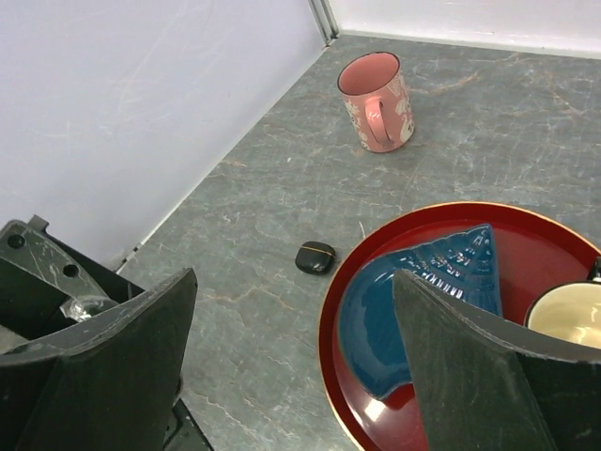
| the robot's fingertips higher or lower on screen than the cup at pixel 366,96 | lower |
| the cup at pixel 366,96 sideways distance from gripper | 9cm to the right |
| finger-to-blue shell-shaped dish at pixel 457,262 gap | 30cm |
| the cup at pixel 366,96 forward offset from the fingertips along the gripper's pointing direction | 35cm |
